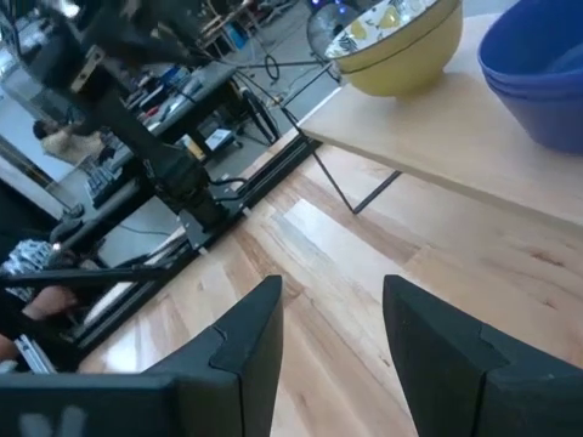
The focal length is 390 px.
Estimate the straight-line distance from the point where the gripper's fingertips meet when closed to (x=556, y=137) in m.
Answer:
0.161

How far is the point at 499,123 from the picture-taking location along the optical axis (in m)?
0.248

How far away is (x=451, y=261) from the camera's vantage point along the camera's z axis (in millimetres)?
389

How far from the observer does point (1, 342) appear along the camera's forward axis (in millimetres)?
661

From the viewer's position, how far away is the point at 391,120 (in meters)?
0.344

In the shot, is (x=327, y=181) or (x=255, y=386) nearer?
(x=255, y=386)

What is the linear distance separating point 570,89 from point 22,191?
15.630 feet

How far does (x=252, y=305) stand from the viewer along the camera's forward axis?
0.281ft

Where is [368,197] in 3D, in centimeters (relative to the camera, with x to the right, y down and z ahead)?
(10.7, -2.9, 55.0)

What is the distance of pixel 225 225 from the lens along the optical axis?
28.70 inches

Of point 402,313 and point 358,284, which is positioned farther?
point 358,284

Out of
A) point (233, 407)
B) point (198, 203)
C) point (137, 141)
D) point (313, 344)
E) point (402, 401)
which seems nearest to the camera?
point (233, 407)

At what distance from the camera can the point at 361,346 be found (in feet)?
1.251

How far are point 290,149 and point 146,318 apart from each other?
413 mm

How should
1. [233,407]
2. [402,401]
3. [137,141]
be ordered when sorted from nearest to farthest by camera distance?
[233,407] → [402,401] → [137,141]

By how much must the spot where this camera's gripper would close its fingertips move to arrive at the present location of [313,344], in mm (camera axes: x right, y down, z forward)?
(12, 115, 313)

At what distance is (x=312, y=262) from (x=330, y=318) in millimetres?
104

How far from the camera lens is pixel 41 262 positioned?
1069 millimetres

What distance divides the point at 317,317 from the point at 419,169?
0.777 ft

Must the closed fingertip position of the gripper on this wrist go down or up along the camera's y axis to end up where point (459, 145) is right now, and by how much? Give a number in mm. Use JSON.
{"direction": "up", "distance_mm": 68}

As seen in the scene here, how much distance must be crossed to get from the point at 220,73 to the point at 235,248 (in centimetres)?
74.7

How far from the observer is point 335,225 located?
0.549 m

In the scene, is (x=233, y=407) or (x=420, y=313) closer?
(x=233, y=407)

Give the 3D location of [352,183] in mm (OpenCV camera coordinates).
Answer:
(93, -52, 600)

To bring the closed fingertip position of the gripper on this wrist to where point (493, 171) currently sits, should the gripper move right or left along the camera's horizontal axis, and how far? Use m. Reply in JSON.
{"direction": "right", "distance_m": 0.103}

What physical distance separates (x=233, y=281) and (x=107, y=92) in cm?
32.6

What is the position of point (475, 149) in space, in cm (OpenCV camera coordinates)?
(11.5, -4.3, 24.4)
